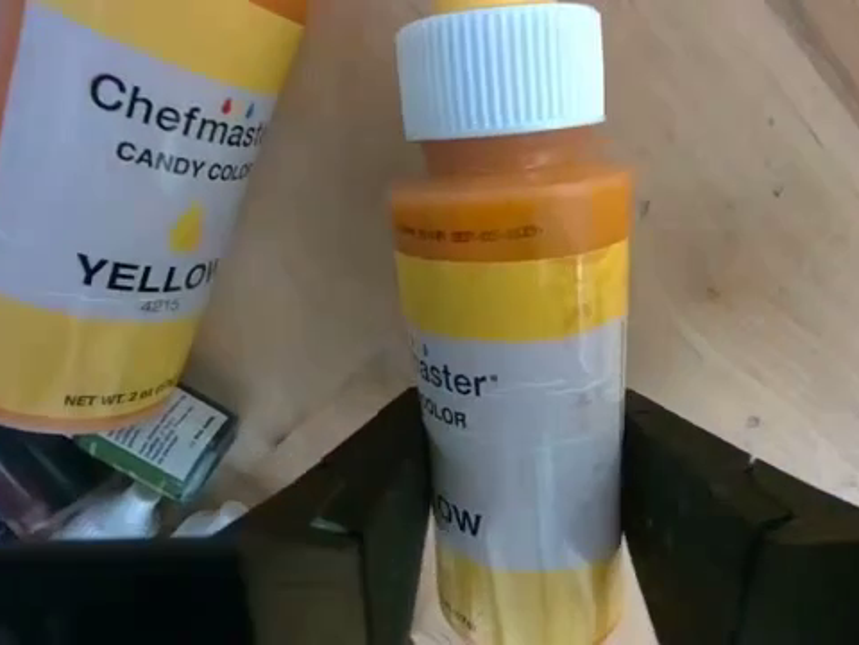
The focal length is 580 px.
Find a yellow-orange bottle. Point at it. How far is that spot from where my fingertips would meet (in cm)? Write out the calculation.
Where the fingertips would meet: pixel (530, 417), depth ≈ 10.9 cm
Yellow-orange bottle: pixel (510, 224), depth ≈ 7.2 cm
Forward = object depth − fingertip depth = 7.2 − 10.9 = -3.7 cm
Right of the fingertips ≈ -0.6 cm
Down from the fingertips ≈ -3.0 cm
Total distance = √(forward² + right² + down²) = √((-3.7)² + (-0.6)² + (-3.0)²) = 4.8 cm
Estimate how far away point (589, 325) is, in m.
0.078
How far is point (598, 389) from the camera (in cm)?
8.3
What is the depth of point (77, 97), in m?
0.068
